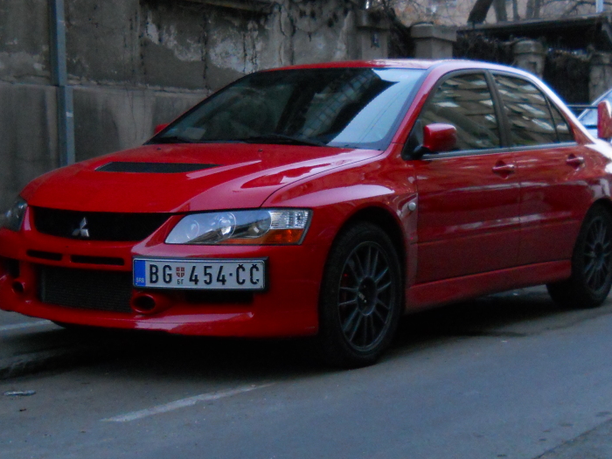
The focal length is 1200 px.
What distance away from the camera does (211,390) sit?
19.3 ft

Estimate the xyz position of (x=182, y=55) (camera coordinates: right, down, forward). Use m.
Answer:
(-1.25, -1.75, 12.12)

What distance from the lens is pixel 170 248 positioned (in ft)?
19.0

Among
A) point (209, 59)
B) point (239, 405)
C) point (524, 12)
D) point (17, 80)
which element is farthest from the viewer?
point (524, 12)

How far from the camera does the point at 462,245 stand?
7.08 metres

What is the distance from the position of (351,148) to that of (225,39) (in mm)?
6453

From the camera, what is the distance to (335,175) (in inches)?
243

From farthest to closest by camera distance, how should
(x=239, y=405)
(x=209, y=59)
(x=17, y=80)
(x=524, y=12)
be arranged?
(x=524, y=12) → (x=209, y=59) → (x=17, y=80) → (x=239, y=405)

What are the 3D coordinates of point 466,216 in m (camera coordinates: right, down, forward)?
(0.94, -0.08, 7.09)

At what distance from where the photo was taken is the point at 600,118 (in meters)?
9.39

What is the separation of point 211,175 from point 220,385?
3.48 feet

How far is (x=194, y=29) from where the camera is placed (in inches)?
484

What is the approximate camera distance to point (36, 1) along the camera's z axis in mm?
10343

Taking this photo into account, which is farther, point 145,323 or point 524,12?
point 524,12

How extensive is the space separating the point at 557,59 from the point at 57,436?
1887 centimetres

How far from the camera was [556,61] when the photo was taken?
22.5 metres

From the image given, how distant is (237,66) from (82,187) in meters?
6.91

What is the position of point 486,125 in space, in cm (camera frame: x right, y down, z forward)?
(113, -65, 759)

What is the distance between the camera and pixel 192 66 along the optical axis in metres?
12.3

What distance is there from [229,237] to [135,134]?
5896mm

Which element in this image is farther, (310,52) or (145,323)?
(310,52)

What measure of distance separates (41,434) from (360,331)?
1.97 meters
